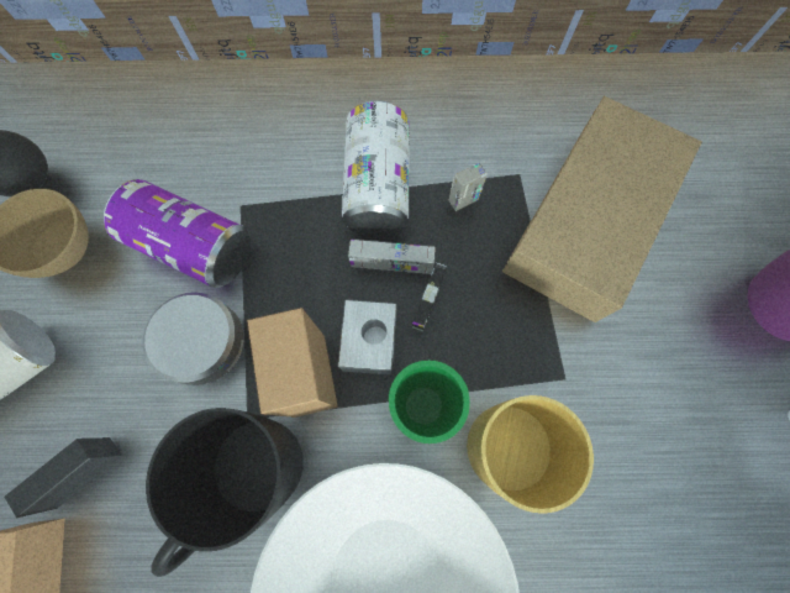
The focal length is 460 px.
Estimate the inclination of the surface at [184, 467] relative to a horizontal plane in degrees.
about 87°
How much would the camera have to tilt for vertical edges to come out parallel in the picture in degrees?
about 74°
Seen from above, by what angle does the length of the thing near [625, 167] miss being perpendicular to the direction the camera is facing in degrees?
about 59°
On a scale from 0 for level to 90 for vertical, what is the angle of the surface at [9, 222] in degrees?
about 74°
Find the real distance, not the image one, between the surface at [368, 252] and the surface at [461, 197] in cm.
about 11 centimetres
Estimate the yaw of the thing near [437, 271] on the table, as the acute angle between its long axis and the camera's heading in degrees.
about 22°
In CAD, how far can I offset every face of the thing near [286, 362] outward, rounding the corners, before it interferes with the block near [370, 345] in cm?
about 1 centimetre
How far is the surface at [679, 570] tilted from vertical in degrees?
about 90°
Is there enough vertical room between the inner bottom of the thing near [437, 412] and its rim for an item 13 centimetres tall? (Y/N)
N
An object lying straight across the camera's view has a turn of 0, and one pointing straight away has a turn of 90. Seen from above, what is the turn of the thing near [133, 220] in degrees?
about 26°
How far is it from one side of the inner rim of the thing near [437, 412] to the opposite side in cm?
about 5 centimetres
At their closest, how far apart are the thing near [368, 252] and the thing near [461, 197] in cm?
about 6 centimetres
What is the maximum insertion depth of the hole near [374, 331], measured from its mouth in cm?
about 3 centimetres
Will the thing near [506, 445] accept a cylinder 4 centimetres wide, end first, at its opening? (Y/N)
Y
